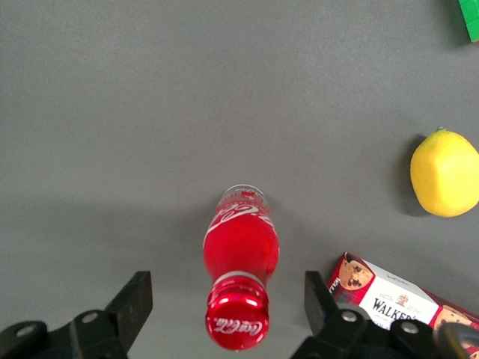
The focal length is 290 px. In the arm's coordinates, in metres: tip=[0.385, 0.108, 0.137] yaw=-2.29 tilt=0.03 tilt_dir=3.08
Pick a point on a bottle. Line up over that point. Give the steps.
Bottle: at (240, 258)
Spot straight below the gripper: (224, 278)
Offset right in the image: about 0.009 m
Offset up in the image: about 0.009 m
Image right, in the arm's axes = (cos(yaw), sin(yaw)) = (cos(-2.29), sin(-2.29)) = (-0.659, -0.752)
Image up, in the arm's axes = (-sin(yaw), cos(yaw)) = (0.752, -0.659)
Move = offset right * image right + offset up * image up = 0.009 * (-0.659, -0.752) + 0.009 * (0.752, -0.659) = (0.001, -0.013) m
Target = tip + move = (0.385, 0.108) + (0.001, -0.013) = (0.386, 0.095) m
Length of the move = sqrt(0.001^2 + (-0.013)^2) = 0.013 m
Lined up before the move (within 0.02 m)? 0.013 < 0.02, so yes
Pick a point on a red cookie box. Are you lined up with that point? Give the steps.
Red cookie box: at (400, 304)
Spot straight below the gripper: (224, 278)
Offset right in the image: about 0.163 m
Offset up in the image: about -0.091 m
Image right, in the arm's axes = (cos(yaw), sin(yaw)) = (cos(-2.29), sin(-2.29)) = (-0.659, -0.752)
Image up, in the arm's axes = (-sin(yaw), cos(yaw)) = (0.752, -0.659)
Move = offset right * image right + offset up * image up = 0.163 * (-0.659, -0.752) + (-0.091) * (0.752, -0.659) = (-0.176, -0.063) m
Target = tip + move = (0.385, 0.108) + (-0.176, -0.063) = (0.209, 0.045) m
Length of the move = sqrt((-0.176)^2 + (-0.063)^2) = 0.187 m
Lined up (within 0.02 m)? 0.187 >= 0.02, so no
